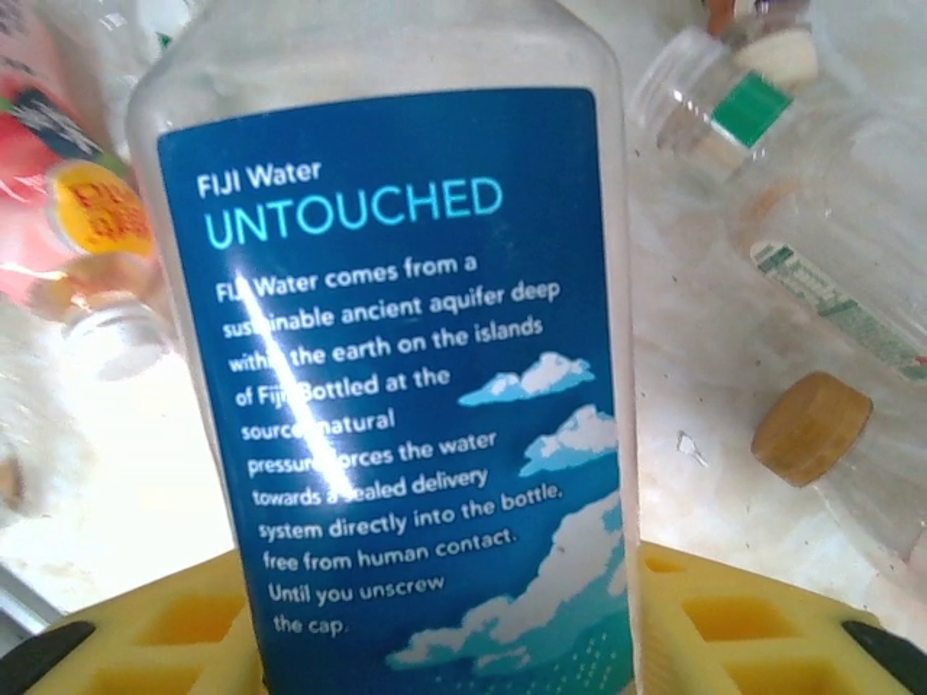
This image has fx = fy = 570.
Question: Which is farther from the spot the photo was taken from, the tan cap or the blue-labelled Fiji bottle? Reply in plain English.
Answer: Looks like the tan cap.

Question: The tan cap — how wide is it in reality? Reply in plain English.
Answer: I'd put it at 2.7 cm.

